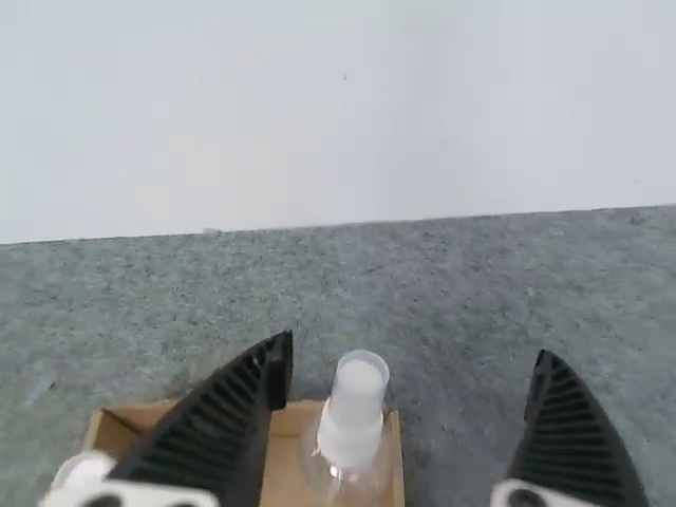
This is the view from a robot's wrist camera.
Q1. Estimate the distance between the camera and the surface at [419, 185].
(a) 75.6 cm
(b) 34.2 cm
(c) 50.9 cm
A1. c

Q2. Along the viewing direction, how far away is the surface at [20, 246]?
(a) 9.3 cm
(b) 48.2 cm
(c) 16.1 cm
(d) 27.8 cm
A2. b

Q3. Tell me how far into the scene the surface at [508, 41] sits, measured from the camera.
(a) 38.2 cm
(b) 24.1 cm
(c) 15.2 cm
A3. a

